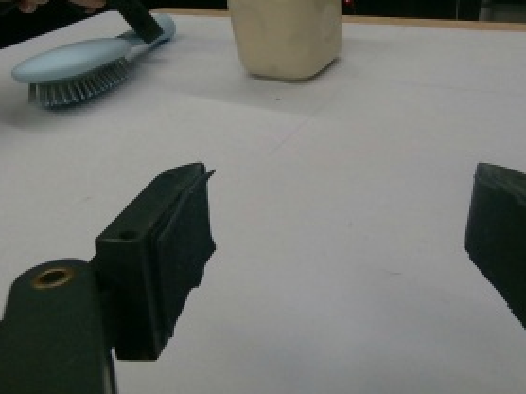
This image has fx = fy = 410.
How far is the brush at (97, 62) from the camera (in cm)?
36.2
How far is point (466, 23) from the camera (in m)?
0.495
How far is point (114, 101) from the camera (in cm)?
37.0
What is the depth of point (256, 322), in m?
0.167
